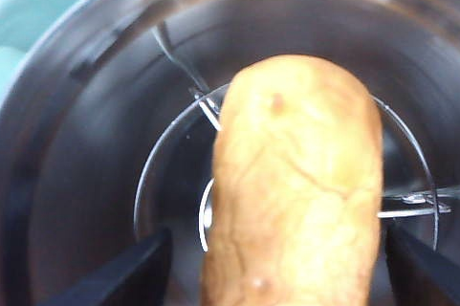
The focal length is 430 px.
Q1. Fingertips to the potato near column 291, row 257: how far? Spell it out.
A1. nineteen millimetres

